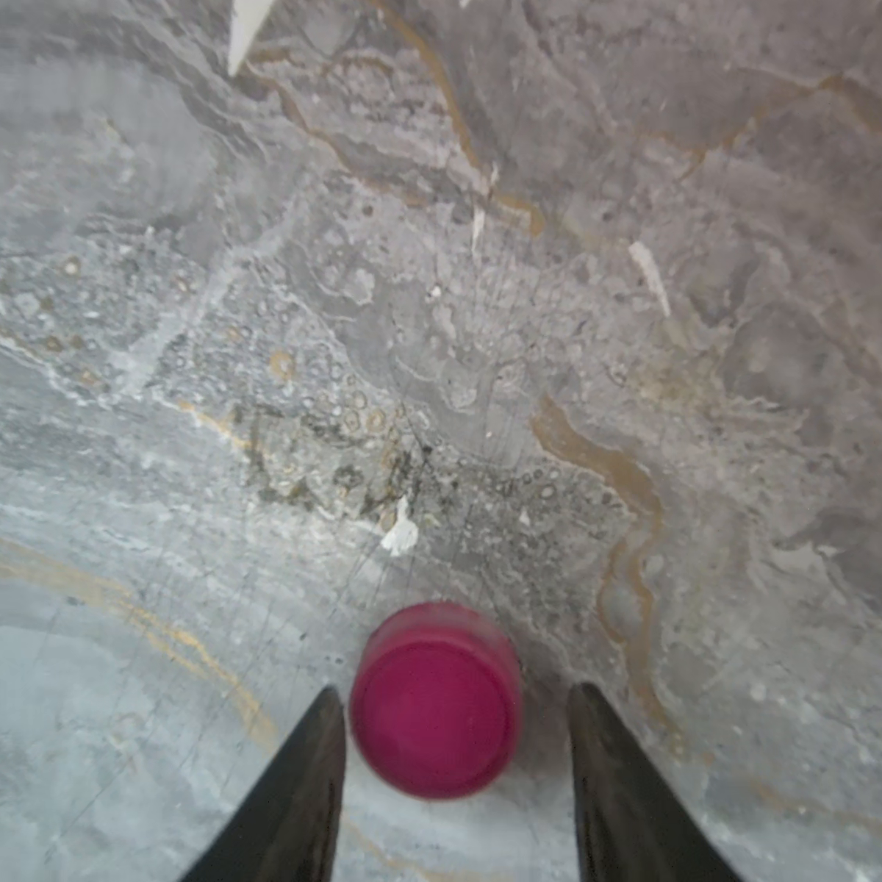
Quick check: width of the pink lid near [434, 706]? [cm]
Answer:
2.9 cm.
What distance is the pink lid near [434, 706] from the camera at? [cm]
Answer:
8.3 cm.
